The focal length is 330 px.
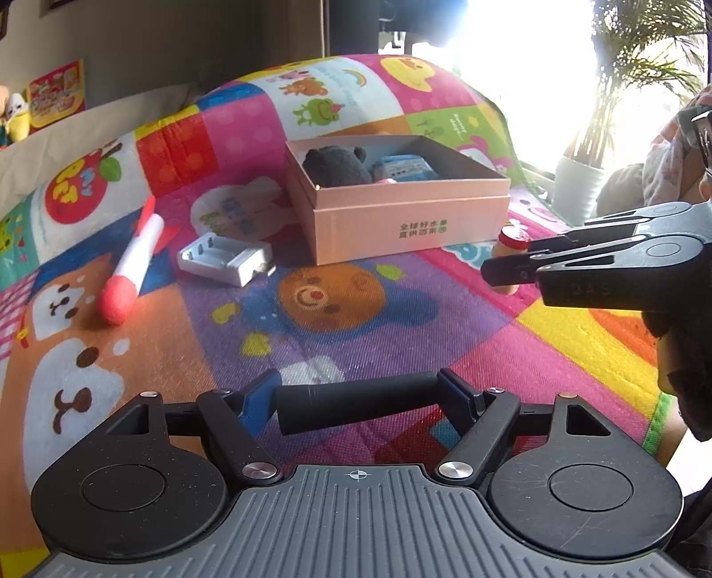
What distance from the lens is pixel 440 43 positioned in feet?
4.314

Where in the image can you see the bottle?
(513, 239)

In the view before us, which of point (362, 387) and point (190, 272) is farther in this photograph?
point (190, 272)

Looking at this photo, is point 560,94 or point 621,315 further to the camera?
point 560,94

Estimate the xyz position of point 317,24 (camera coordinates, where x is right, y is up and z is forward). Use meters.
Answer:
(-0.098, 0.655, 0.612)

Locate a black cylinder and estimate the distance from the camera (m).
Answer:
(356,402), 0.131 m

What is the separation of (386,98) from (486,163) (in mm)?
208

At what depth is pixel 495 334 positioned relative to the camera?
8.59 inches

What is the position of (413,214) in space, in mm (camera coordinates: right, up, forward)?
(48, 69, 280)

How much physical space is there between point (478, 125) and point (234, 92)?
0.437m

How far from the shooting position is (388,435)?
0.524ft

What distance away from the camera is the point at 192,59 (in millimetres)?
865

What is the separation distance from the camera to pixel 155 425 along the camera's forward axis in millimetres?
74

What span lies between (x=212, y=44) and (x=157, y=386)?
124.5 cm

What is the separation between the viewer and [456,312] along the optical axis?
0.778 ft

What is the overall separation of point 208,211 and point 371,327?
28.0cm

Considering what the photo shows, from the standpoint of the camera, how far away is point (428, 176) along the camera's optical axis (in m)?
0.364

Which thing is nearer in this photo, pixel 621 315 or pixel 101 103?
pixel 621 315

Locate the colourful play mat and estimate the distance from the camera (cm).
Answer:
(401, 320), 23.1 cm

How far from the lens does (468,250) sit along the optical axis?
31.2 cm
